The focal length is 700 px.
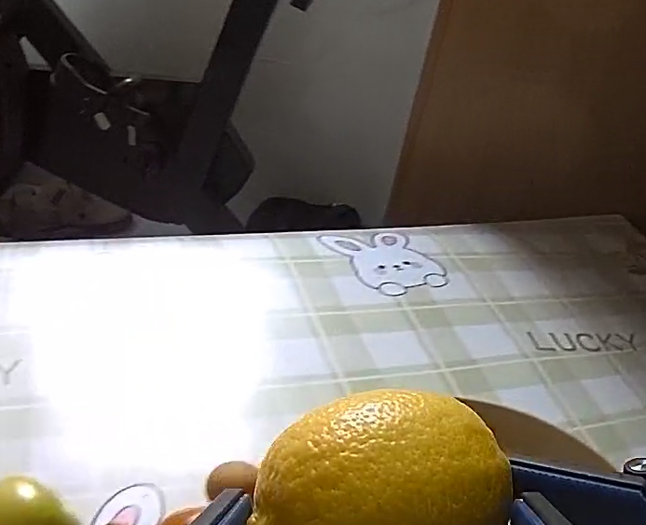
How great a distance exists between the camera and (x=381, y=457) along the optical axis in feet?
0.43

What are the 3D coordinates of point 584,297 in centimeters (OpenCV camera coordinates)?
(20.0, 2.4, 50.9)

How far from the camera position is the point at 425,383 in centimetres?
39.9

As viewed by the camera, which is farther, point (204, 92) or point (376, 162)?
point (376, 162)

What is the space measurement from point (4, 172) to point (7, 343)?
2.921ft

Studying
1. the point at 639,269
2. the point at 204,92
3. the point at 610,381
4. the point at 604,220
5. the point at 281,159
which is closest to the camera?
the point at 610,381

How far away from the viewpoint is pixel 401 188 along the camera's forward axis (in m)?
0.70

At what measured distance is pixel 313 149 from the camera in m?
1.37

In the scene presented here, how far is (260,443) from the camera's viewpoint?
34.1 centimetres

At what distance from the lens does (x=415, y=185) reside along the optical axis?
27.29 inches

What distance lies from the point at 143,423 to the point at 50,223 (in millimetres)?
1036

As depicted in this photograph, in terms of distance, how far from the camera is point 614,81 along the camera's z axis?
59.7 centimetres

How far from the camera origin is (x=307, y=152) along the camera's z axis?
1374mm

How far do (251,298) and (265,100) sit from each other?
0.96 m

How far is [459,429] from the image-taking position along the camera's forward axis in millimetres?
142

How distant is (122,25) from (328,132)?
0.46 meters

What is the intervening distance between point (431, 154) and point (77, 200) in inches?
31.71

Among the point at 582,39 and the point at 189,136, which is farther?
the point at 189,136

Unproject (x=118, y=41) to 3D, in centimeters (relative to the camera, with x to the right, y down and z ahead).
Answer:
(-40.2, -43.8, 128.6)

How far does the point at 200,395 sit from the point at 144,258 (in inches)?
5.40

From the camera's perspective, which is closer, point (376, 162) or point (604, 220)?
point (604, 220)

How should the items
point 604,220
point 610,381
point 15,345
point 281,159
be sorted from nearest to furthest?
point 15,345 < point 610,381 < point 604,220 < point 281,159

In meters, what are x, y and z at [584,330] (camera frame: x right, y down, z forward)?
(0.186, 0.046, 0.472)
